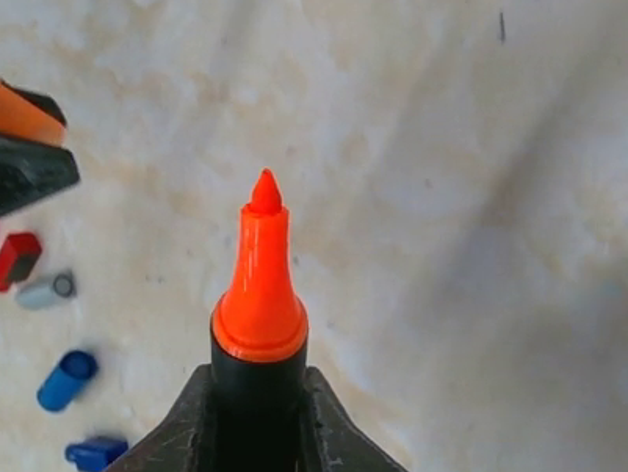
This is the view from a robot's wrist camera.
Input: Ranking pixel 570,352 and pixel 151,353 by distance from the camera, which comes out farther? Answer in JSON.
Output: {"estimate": "pixel 151,353"}
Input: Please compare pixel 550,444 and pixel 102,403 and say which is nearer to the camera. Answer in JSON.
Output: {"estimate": "pixel 550,444"}
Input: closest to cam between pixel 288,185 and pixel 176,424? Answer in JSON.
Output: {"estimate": "pixel 176,424"}
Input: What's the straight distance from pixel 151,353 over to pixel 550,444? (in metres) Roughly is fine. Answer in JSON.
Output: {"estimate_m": 0.15}
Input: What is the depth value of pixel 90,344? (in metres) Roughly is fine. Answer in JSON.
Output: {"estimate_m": 0.28}
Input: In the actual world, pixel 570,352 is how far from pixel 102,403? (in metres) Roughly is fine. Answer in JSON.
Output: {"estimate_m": 0.19}
